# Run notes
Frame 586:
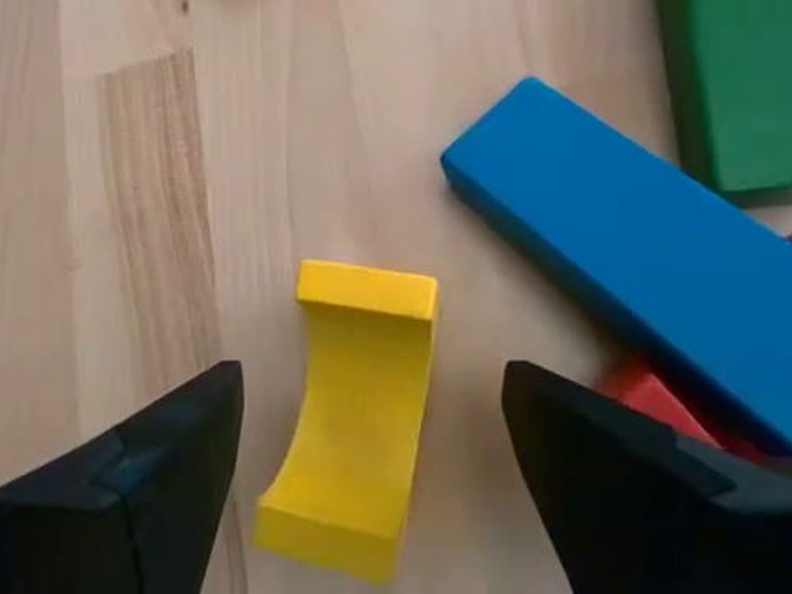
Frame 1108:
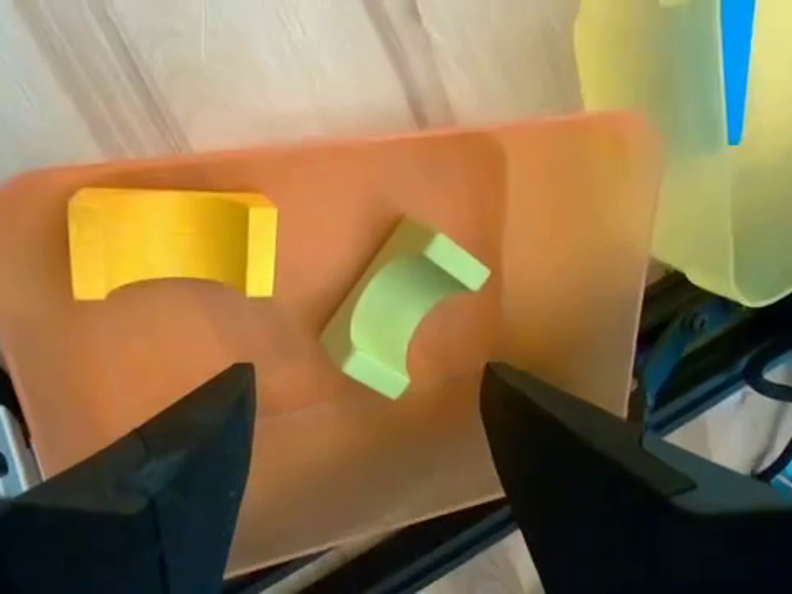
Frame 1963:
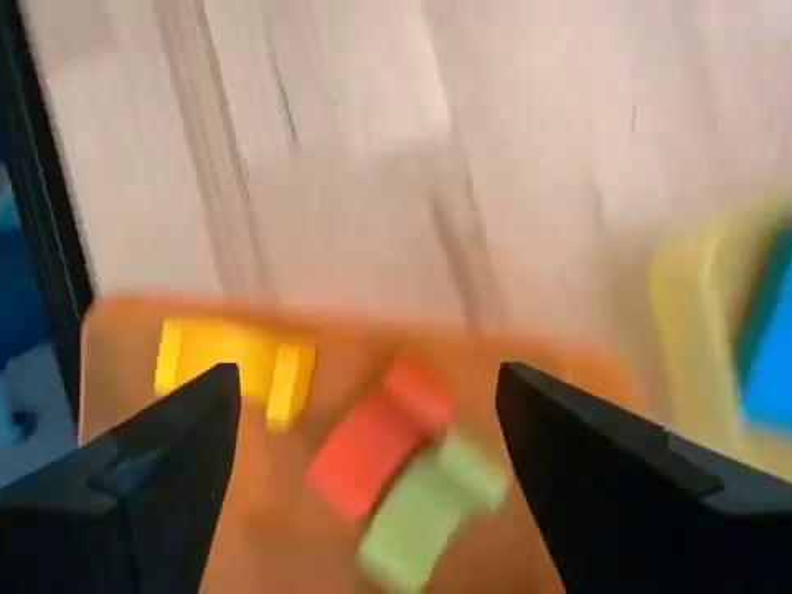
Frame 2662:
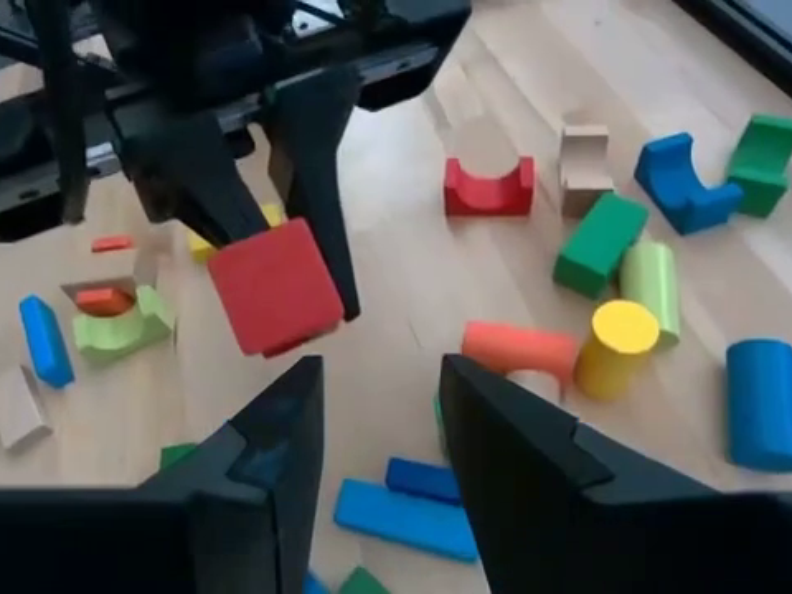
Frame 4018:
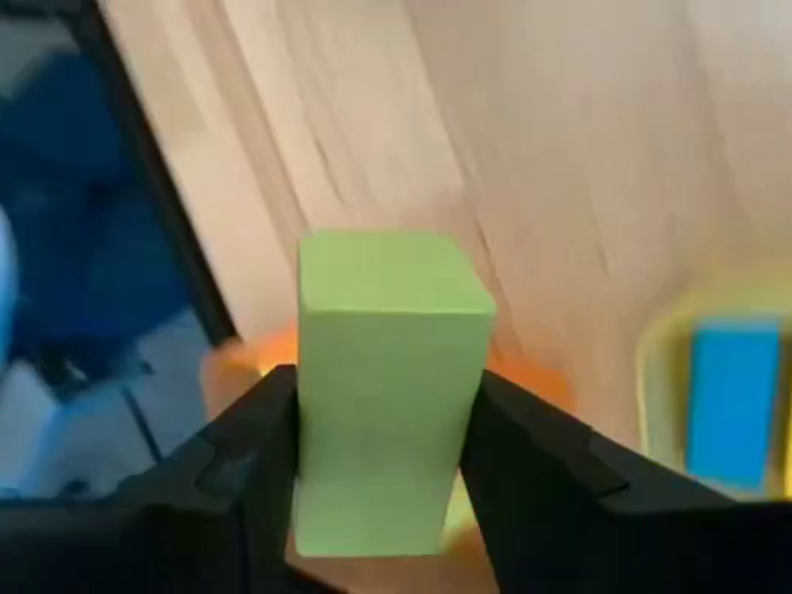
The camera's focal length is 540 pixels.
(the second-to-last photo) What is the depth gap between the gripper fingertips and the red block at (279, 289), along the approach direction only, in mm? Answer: Something like 41 millimetres.
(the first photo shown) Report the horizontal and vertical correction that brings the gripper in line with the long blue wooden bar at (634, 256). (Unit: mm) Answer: Shift 51 millimetres to the right and 26 millimetres up.
